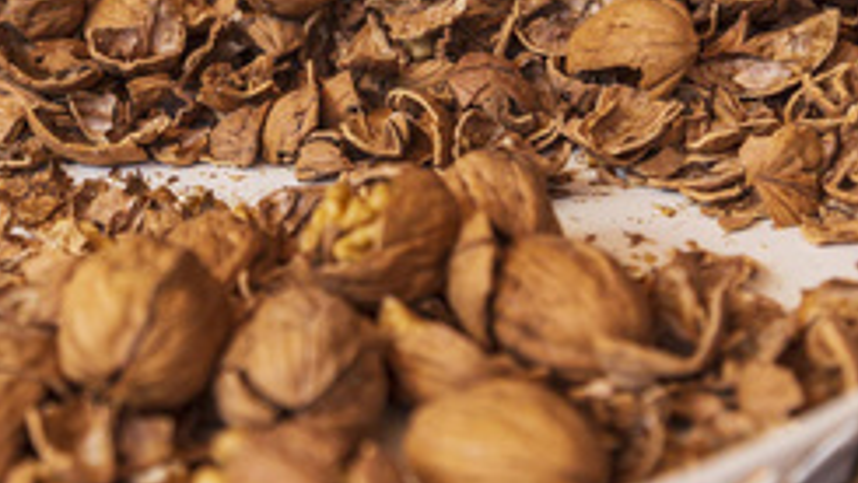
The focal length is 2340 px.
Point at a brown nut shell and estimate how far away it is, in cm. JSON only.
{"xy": [506, 453], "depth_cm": 43.5}
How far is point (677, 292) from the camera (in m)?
0.49
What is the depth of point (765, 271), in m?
0.53
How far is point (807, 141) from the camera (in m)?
0.56
